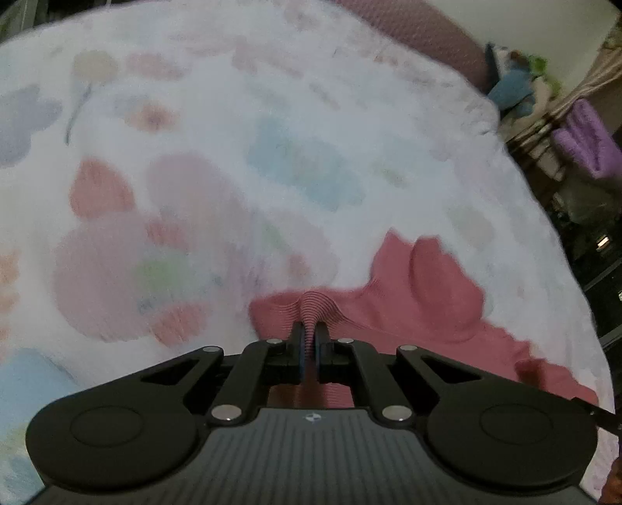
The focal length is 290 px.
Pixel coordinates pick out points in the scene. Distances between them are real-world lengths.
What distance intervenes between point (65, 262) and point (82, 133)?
0.502 ft

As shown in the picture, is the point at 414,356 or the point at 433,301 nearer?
the point at 414,356

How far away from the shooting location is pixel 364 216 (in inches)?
12.62

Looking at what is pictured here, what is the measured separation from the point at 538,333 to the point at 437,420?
19.85 inches

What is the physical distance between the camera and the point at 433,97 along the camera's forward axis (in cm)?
111.8

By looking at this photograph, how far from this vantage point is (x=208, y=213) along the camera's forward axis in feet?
0.69

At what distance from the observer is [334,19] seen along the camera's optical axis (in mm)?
1056

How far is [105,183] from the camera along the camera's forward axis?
0.592ft

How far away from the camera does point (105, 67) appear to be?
10.32 inches

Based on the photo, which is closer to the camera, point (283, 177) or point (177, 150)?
point (177, 150)

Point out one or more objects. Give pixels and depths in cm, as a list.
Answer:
- blue toy (513,89): 126.6 cm

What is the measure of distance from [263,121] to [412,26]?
1611mm

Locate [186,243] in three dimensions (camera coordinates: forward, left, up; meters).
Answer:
(0.185, 0.085, 0.012)

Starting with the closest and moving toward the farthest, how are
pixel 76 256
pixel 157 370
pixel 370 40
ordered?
1. pixel 157 370
2. pixel 76 256
3. pixel 370 40

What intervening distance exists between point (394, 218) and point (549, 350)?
1.286 ft

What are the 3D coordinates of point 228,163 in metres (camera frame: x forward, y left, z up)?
(0.258, 0.080, 0.093)

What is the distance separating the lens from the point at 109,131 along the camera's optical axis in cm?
21.2

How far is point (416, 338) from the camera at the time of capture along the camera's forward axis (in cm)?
22.2
